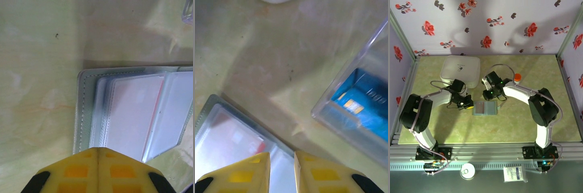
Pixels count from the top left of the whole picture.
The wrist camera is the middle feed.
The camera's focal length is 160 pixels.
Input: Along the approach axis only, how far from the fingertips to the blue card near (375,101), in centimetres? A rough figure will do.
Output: 2 centimetres
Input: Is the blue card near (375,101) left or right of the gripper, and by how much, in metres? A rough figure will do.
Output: right 0.06 metres
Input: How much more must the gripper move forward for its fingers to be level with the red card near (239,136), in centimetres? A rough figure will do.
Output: 5 centimetres
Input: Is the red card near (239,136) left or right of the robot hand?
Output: left
